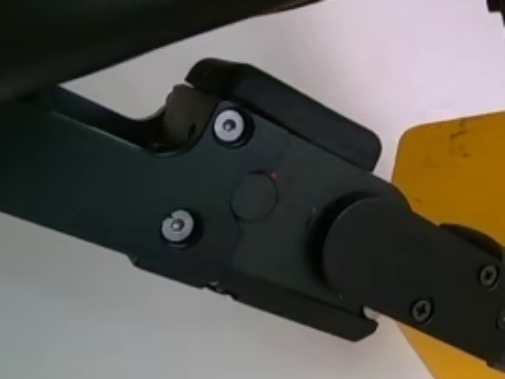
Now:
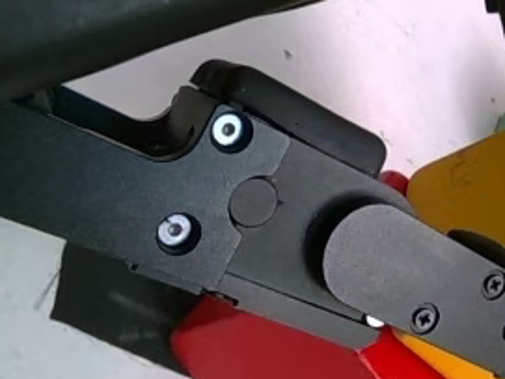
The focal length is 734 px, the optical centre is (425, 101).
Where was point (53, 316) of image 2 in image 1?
out of view
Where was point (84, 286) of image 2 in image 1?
out of view
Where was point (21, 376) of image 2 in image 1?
out of view
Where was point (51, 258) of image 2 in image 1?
out of view
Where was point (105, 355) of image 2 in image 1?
out of view
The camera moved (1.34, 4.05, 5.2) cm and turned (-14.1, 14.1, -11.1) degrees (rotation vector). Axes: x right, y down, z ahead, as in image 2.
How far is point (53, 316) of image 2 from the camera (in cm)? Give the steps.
In image 1: out of view, so can't triangulate
Depth: about 14.8 cm
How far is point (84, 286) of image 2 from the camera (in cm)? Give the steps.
In image 1: out of view, so can't triangulate
Depth: about 15.6 cm
